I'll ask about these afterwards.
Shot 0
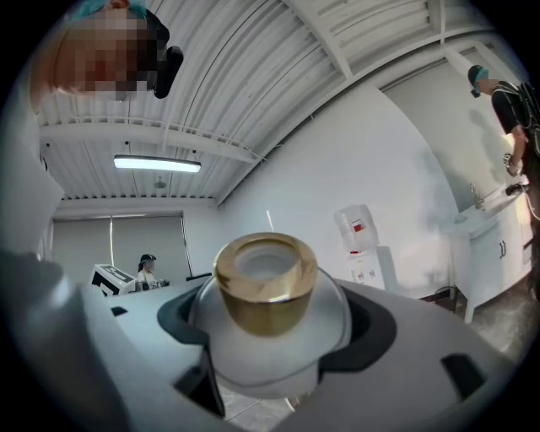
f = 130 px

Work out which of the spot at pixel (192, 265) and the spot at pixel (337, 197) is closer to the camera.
the spot at pixel (337, 197)
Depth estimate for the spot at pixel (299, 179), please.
1.89 m
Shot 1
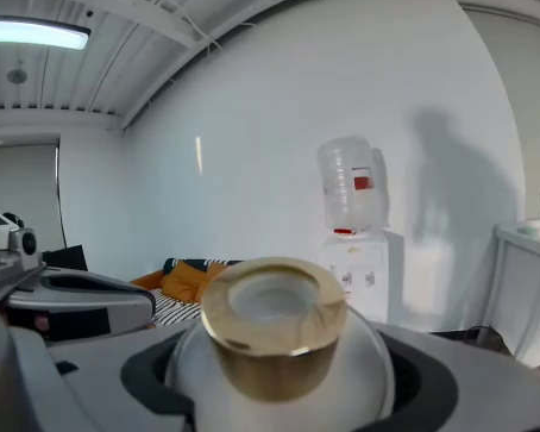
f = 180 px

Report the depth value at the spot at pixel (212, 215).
1.69 m
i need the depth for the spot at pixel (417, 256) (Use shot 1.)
0.89 m
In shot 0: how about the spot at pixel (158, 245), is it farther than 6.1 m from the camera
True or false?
false
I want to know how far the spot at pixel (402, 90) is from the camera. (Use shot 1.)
0.84 m
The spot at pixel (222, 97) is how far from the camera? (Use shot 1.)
1.53 m
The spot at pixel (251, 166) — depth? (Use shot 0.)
2.44 m
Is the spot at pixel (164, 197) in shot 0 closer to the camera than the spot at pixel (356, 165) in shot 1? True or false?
false
